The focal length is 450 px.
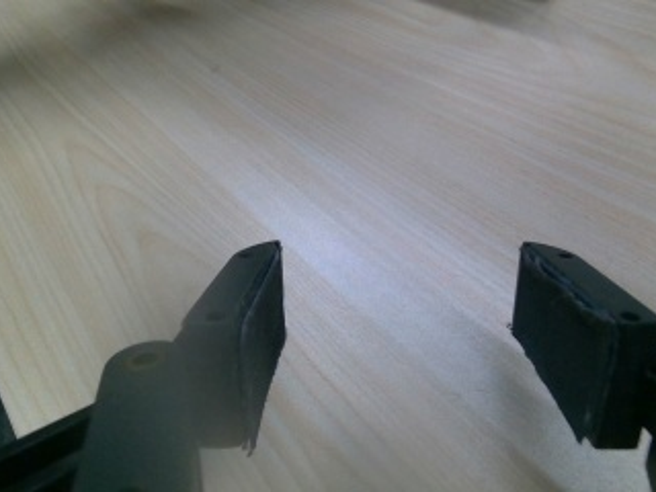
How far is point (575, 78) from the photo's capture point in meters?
0.167

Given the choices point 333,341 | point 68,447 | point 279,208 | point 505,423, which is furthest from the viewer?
point 279,208

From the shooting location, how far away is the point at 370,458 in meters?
0.122

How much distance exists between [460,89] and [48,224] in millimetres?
188

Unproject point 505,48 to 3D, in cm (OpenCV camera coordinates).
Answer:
(7.6, -8.5, 18.5)

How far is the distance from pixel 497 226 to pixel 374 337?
55 millimetres

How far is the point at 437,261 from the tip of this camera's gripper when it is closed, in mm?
39

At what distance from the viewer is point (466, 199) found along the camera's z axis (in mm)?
154

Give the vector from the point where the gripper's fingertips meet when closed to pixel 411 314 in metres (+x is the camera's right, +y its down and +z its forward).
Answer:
(0.009, 0.015, 0.028)

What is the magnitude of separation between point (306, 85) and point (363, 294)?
0.110m

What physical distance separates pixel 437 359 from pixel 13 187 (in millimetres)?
217

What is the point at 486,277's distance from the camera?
0.453 feet

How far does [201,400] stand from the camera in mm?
71

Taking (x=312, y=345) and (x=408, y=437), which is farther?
(x=312, y=345)

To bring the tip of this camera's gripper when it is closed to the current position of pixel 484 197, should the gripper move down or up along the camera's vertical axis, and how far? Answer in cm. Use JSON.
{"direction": "up", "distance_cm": 2.3}

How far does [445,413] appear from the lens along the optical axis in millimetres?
122

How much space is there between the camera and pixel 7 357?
0.173 m

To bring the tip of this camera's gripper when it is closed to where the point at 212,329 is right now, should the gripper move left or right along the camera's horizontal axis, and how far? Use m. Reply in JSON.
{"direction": "left", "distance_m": 0.035}

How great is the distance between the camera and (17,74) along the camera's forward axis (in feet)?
0.927

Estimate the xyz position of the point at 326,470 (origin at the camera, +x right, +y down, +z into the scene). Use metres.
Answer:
(0.000, 0.062, 0.124)

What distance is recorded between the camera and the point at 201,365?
6.9cm

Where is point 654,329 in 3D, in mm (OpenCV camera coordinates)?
(49, 13, 63)

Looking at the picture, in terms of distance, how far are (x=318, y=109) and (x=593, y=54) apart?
115 mm

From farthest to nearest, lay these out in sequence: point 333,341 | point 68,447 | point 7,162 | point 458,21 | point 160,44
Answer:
point 160,44, point 7,162, point 458,21, point 333,341, point 68,447

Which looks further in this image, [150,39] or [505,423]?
[150,39]

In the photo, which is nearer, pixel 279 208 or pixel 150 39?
pixel 279 208

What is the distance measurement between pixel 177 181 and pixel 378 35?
115 millimetres
